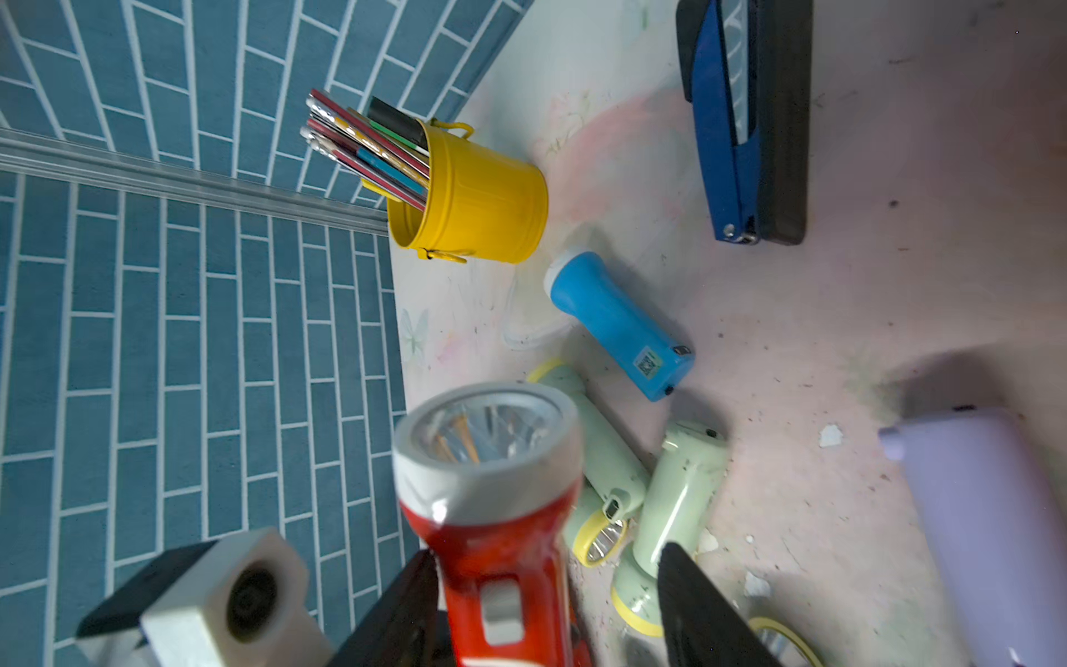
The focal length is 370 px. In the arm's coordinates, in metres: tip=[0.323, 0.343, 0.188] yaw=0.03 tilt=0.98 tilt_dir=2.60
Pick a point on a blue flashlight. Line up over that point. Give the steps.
Blue flashlight: at (617, 329)
Where the gripper would land: (792, 447)
Offset right in the picture ≈ -0.091 m
Offset up in the picture ≈ 0.062 m
Picture right, in the arm's axes = (cos(yaw), sin(yaw)) = (cos(0.03), sin(0.03)) = (1.000, 0.030)
Picture up, in the arm's axes = (-sin(yaw), cos(yaw)) = (-0.030, 1.000)
Move = offset right × picture right + offset up × picture up = -0.091 × (1.000, 0.030) + 0.062 × (-0.030, 1.000) = (-0.093, 0.059) m
New position = tip + move = (0.323, 0.343) + (-0.093, 0.059) = (0.230, 0.402) m
Distance to move = √((-0.093)² + 0.059²) = 0.110 m
Lined up to begin with (within 0.02 m)? 0.110 ≥ 0.02, so no
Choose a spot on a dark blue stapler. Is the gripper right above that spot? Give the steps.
Dark blue stapler: at (745, 121)
Where the gripper would land: (792, 447)
Offset right in the picture ≈ -0.010 m
Offset up in the picture ≈ 0.159 m
Picture right, in the arm's axes = (cos(yaw), sin(yaw)) = (cos(0.03), sin(0.03)) = (1.000, 0.030)
Picture up, in the arm's axes = (-sin(yaw), cos(yaw)) = (-0.030, 1.000)
Move = offset right × picture right + offset up × picture up = -0.010 × (1.000, 0.030) + 0.159 × (-0.030, 1.000) = (-0.015, 0.159) m
New position = tip + move = (0.323, 0.343) + (-0.015, 0.159) = (0.308, 0.502) m
Distance to move = √((-0.015)² + 0.159²) = 0.160 m
Lined up (within 0.02 m)? 0.160 ≥ 0.02, so no
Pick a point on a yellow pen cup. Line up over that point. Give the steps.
Yellow pen cup: at (479, 202)
Where the gripper would land: (792, 447)
Offset right in the picture ≈ -0.199 m
Offset up in the picture ≈ 0.162 m
Picture right, in the arm's axes = (cos(yaw), sin(yaw)) = (cos(0.03), sin(0.03)) = (1.000, 0.030)
Picture up, in the arm's axes = (-sin(yaw), cos(yaw)) = (-0.030, 1.000)
Move = offset right × picture right + offset up × picture up = -0.199 × (1.000, 0.030) + 0.162 × (-0.030, 1.000) = (-0.204, 0.156) m
New position = tip + move = (0.323, 0.343) + (-0.204, 0.156) = (0.119, 0.499) m
Distance to move = √((-0.204)² + 0.156²) = 0.257 m
Lined up to begin with (within 0.02 m)? 0.257 ≥ 0.02, so no
